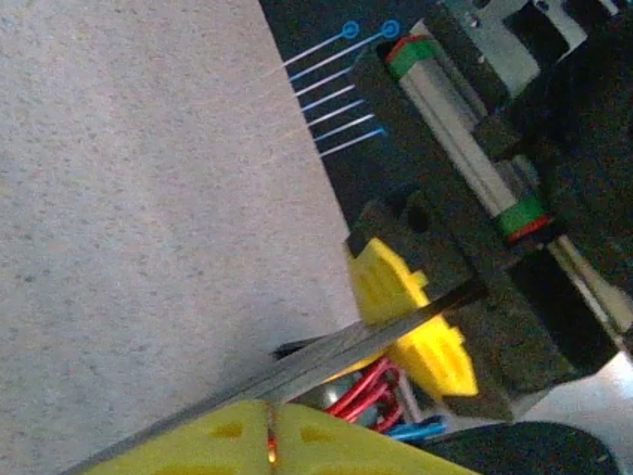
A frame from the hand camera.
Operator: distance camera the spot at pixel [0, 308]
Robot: 0.285 m
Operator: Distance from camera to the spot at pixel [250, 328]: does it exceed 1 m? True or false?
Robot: false
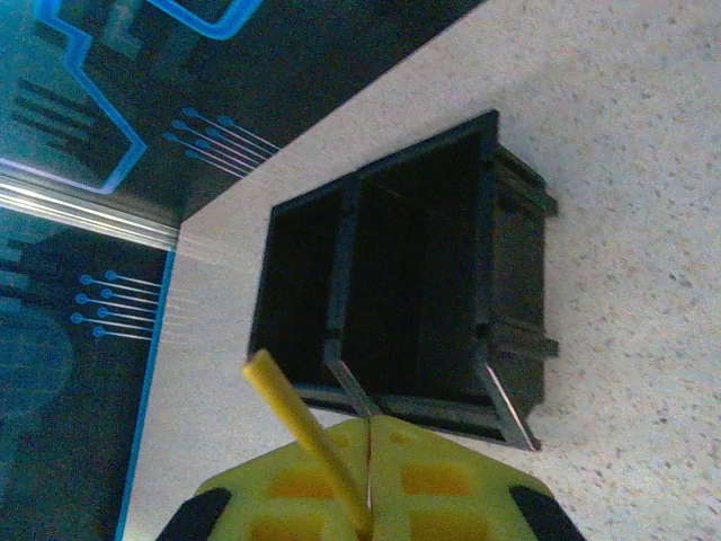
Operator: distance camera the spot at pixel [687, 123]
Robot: 0.239 m
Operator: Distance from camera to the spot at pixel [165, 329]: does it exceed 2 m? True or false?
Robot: false
